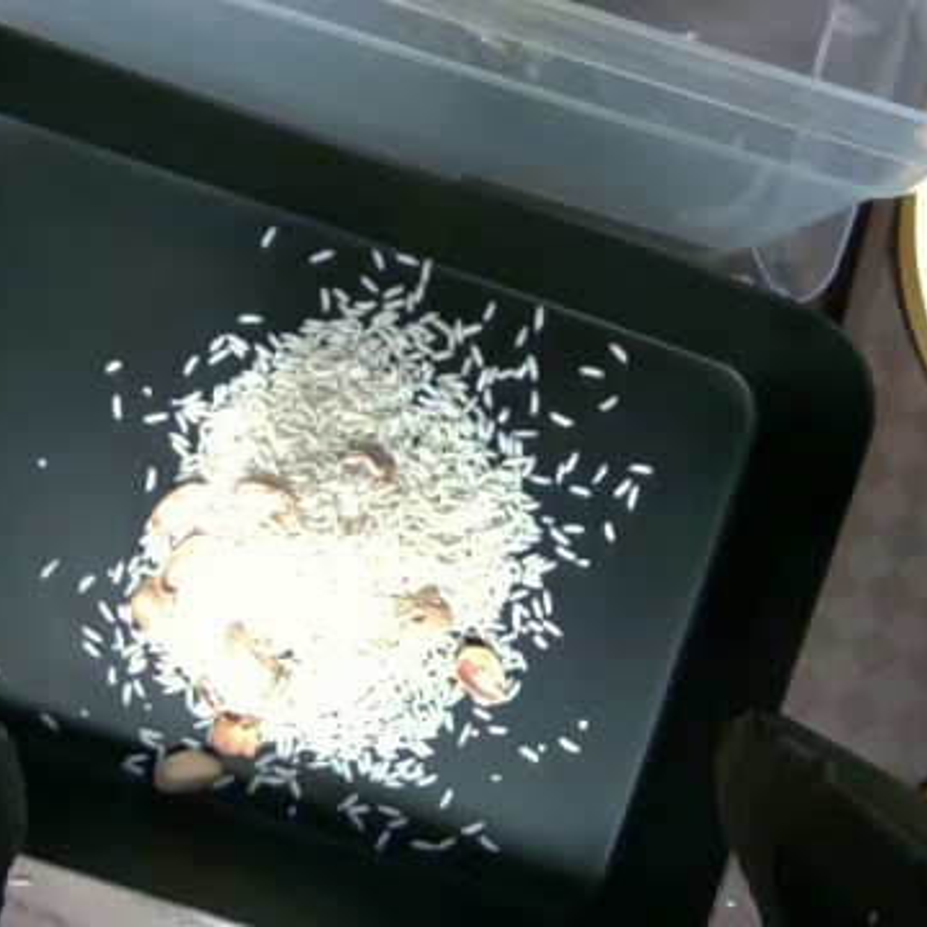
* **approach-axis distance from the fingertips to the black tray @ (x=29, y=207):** 0.173 m.
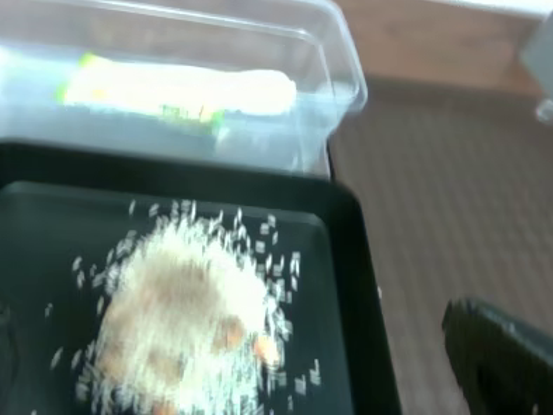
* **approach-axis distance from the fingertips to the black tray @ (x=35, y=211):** 0.201 m.
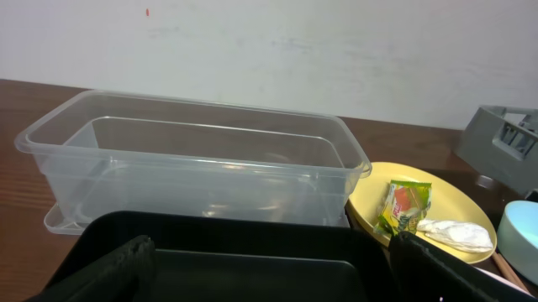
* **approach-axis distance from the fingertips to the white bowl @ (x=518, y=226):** 0.170 m.
